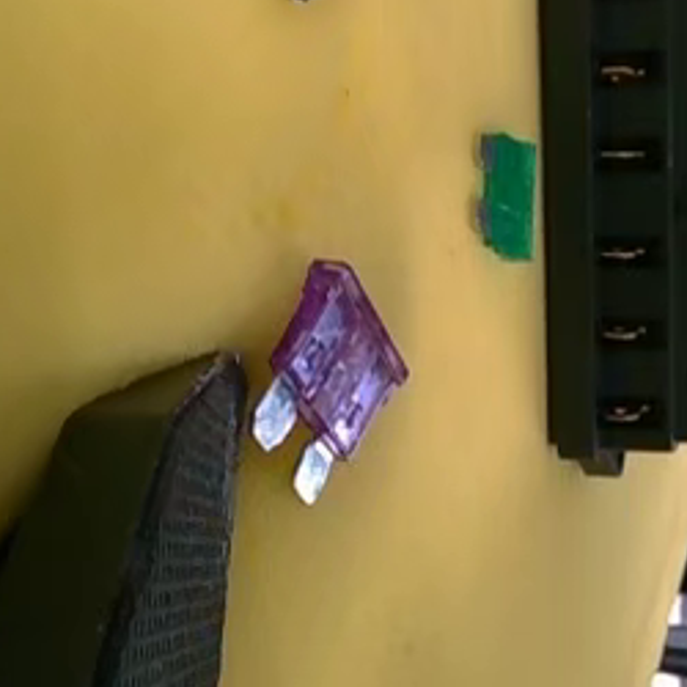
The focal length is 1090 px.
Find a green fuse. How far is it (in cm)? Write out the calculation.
Location: (509, 160)
Opposite edges: (507, 136), (507, 256)
Apparent span = 256 − 136 = 120 px
True span ≈ 1.8 cm
Depth = focal length × true span ÷ apparent span = 1090 × 1.8 ÷ 120 = 16.4 cm
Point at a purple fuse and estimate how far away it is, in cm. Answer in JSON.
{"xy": [339, 364], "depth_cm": 11.0}
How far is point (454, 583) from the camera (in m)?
0.151
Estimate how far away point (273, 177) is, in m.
0.106
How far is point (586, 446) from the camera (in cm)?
19.6
